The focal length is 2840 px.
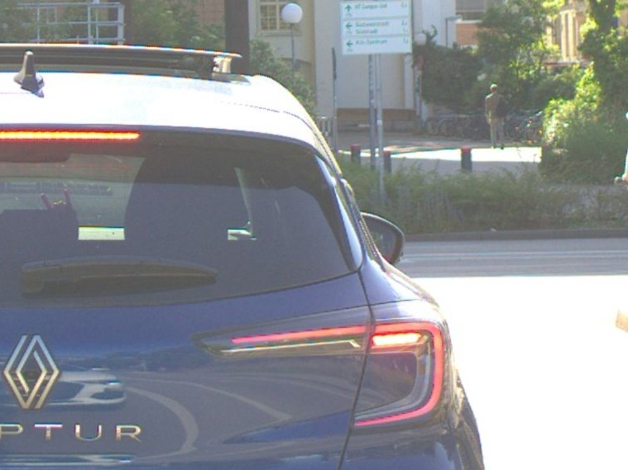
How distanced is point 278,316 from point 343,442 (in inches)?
9.6

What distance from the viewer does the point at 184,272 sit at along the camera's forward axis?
4999 mm

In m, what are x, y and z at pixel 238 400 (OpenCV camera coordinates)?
(-0.13, 0.28, 4.92)

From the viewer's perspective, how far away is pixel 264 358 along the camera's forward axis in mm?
4913

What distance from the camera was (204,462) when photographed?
4938mm

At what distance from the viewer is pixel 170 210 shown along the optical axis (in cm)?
506

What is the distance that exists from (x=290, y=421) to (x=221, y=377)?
0.52 ft

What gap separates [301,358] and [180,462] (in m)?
0.28

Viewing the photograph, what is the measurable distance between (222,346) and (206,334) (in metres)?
0.04

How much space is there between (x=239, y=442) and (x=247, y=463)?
0.19 feet

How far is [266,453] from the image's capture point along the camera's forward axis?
493cm

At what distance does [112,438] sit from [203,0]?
62.1 meters

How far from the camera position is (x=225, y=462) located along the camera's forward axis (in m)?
4.94

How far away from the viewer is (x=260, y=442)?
4.93 metres

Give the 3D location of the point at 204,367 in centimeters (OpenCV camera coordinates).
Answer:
(-19, 23, 497)

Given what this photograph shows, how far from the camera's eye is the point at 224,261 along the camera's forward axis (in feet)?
16.3

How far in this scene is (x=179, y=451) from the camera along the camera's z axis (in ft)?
16.1

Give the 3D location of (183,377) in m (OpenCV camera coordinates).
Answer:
(-0.23, 0.24, 4.91)
